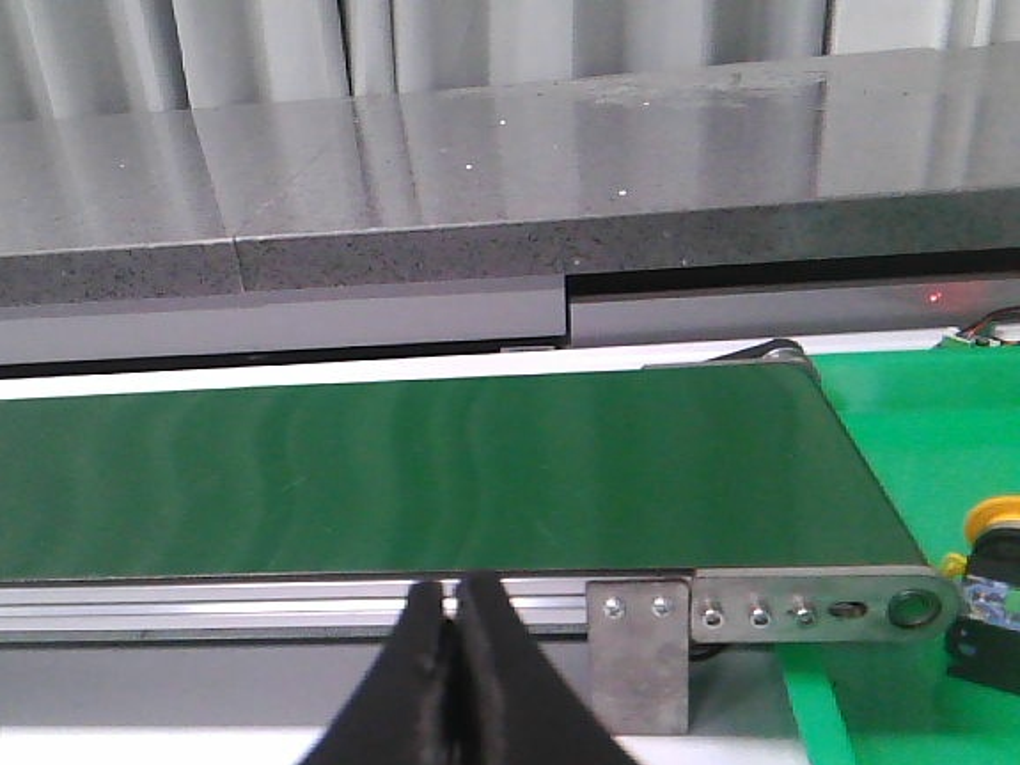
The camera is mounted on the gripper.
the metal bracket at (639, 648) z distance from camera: 30.0 centimeters
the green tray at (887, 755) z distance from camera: 29.9 centimeters
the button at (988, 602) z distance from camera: 31.8 centimeters
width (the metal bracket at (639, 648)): 3.3 centimeters
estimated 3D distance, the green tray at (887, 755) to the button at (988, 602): 6.9 centimeters
